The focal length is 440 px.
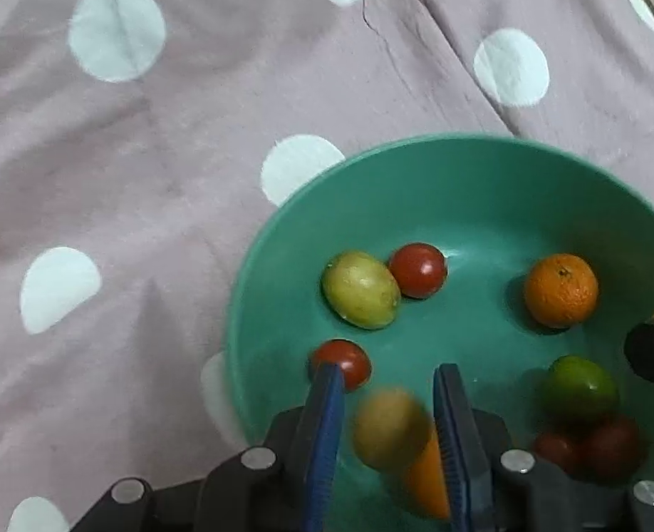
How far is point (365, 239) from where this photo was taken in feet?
0.76

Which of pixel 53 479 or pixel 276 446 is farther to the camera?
pixel 53 479

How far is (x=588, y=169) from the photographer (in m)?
0.19

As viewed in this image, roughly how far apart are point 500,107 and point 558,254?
16.6 cm

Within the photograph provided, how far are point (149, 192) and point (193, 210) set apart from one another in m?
0.04

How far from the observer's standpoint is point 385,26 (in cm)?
33.6

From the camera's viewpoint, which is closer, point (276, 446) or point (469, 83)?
point (276, 446)

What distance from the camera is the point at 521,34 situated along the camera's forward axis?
12.09 inches

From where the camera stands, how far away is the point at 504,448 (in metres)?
0.08

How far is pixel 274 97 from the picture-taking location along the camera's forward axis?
1.065ft

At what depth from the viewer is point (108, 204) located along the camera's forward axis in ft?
0.94

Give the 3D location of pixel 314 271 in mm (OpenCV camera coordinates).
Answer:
(-6, 3, 217)

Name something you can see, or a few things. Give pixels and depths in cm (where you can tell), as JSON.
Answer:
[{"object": "green bowl", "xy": [535, 187], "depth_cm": 21.3}, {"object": "yellow-green fruit", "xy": [390, 427]}, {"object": "pink dotted blanket", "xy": [179, 101], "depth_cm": 28.6}, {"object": "small tomato", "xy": [346, 359]}, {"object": "pale green fruit", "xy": [360, 290], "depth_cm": 21.7}, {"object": "red tomato", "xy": [419, 269], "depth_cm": 23.0}]

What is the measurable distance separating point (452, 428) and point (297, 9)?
1.088 ft

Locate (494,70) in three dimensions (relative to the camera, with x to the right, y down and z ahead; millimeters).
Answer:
(134, -164, 319)

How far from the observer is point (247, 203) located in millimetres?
317

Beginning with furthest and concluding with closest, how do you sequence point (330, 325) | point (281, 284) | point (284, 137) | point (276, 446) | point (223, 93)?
point (284, 137), point (223, 93), point (330, 325), point (281, 284), point (276, 446)

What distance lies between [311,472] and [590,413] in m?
0.15
